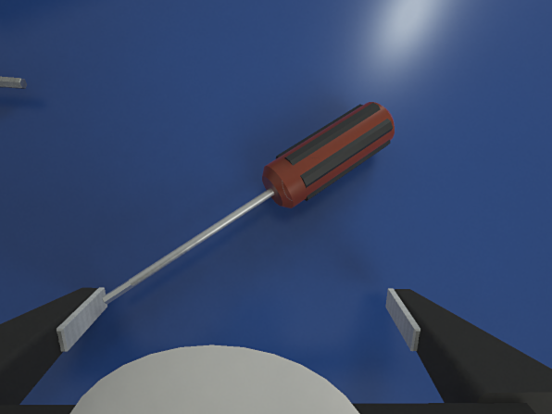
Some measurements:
From the camera's point of view, is point (508, 37) or point (254, 346) farther away?
1) point (508, 37) 2) point (254, 346)
1
Ranking point (518, 79) and the screwdriver at (300, 172) by distance from the camera, which comes out farther?
1) the screwdriver at (300, 172) 2) point (518, 79)
2
So how far away from us is point (5, 45) in this picture?
1) 79 millimetres 2) 153 millimetres
2
Farther one, point (295, 175) or point (34, 110)?
1) point (34, 110) 2) point (295, 175)
1
